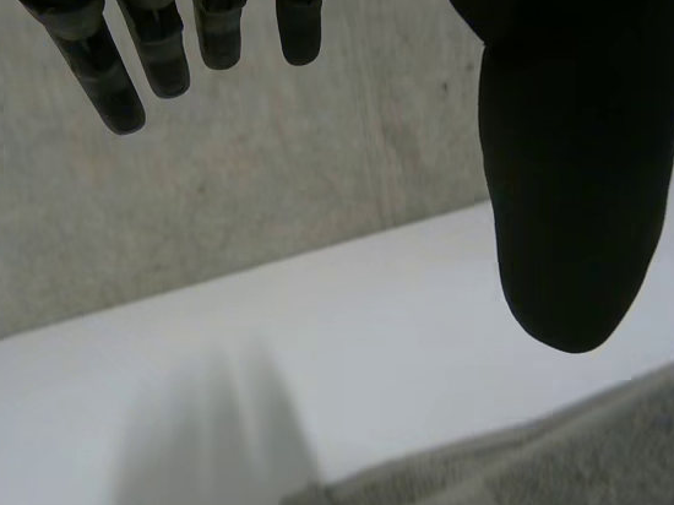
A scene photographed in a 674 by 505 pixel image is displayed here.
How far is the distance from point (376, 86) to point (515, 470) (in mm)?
451

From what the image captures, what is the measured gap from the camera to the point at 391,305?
1.224ft

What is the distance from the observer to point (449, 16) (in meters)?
0.559

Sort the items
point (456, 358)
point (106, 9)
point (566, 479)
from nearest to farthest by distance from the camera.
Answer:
point (566, 479) → point (456, 358) → point (106, 9)

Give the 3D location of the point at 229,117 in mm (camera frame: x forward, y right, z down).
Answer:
(507, -115, -144)

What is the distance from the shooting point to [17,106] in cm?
44.2

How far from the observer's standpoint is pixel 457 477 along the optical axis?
198 mm

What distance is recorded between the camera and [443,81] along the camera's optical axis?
22.63 inches

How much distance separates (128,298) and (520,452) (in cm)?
43.3

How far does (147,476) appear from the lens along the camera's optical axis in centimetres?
23.3

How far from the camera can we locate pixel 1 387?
0.366 meters

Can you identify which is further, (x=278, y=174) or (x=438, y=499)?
(x=278, y=174)

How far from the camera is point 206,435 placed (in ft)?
0.839

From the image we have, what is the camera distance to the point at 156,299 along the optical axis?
503 mm

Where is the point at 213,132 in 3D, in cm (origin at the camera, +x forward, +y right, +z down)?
(50.5, -13.1, -12.7)

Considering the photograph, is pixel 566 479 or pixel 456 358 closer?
pixel 566 479

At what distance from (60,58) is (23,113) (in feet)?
0.209

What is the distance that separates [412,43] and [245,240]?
29.6cm

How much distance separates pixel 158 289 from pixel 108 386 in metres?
0.198

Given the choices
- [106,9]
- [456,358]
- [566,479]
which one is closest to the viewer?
[566,479]

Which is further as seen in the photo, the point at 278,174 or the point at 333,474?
the point at 278,174

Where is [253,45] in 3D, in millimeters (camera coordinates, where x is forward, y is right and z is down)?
(498, -88, -217)

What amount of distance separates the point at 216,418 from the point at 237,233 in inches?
11.53
